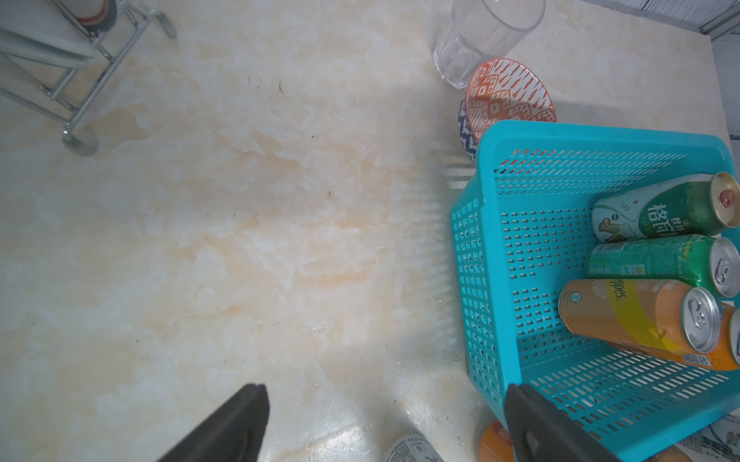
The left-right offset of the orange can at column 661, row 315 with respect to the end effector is 248 mm to the right.
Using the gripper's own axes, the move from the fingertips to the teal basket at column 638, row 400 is 259 mm to the right, 158 mm down and 100 mm forward.
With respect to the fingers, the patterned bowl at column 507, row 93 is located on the right.
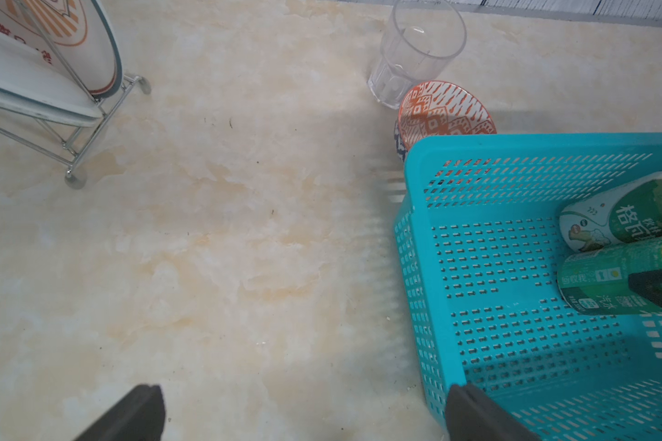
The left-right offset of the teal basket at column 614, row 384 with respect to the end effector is 338 mm to the right.
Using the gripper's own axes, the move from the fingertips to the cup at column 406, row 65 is 117 mm to the right, 73 mm up and 291 mm forward.
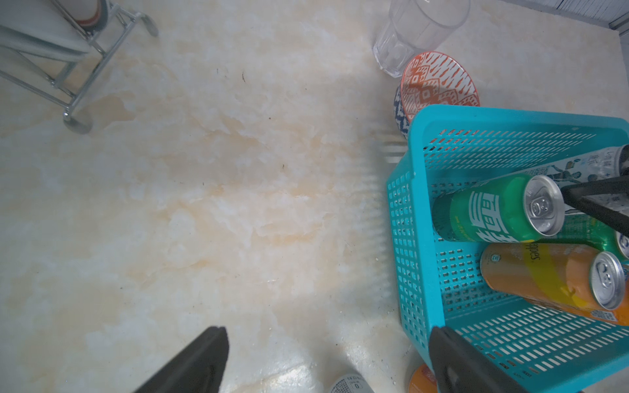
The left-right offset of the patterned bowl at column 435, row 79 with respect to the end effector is 148 mm to the right.
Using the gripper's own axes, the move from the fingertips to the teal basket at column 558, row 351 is 267 mm to the right, 159 mm down and 88 mm forward.
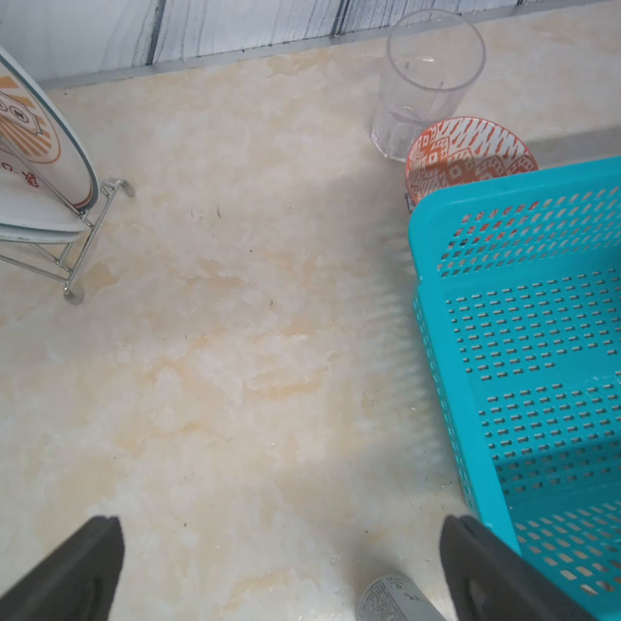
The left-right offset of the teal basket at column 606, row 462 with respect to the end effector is 284 mm to the right.
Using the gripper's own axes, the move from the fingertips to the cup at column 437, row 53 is 149 mm to the right, 151 mm up and 315 mm forward.
